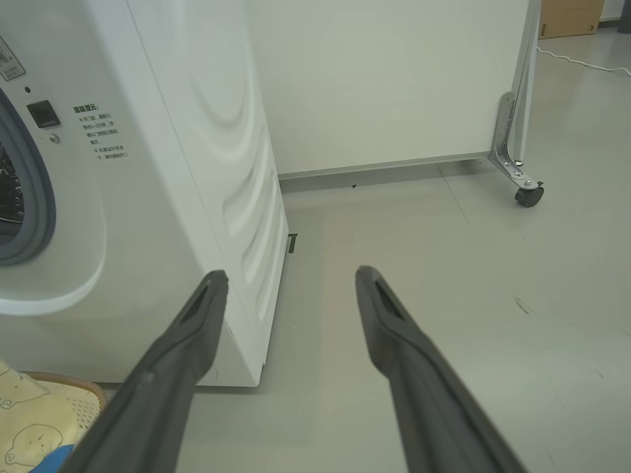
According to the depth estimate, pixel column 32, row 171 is 300mm from the camera.
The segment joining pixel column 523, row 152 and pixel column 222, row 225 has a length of 980mm.
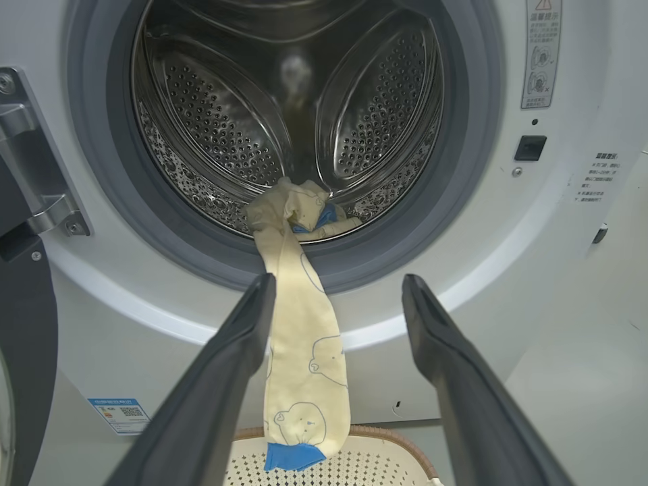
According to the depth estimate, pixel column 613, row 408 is 570mm from the camera.
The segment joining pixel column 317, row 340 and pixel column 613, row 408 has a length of 604mm.
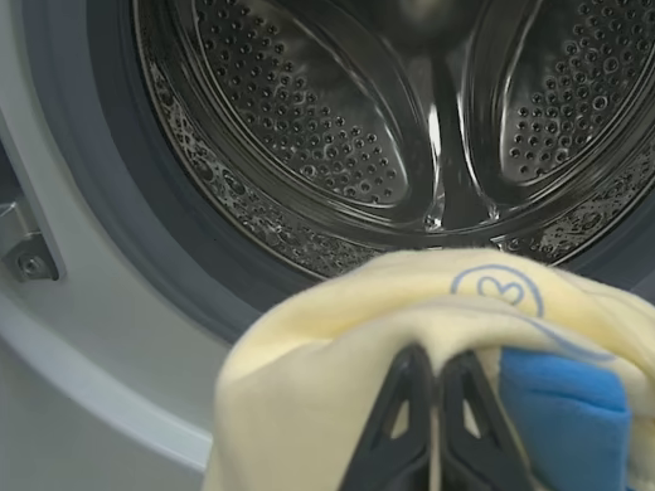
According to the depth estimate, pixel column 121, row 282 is 331mm from the camera.
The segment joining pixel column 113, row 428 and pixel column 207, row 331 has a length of 77mm.
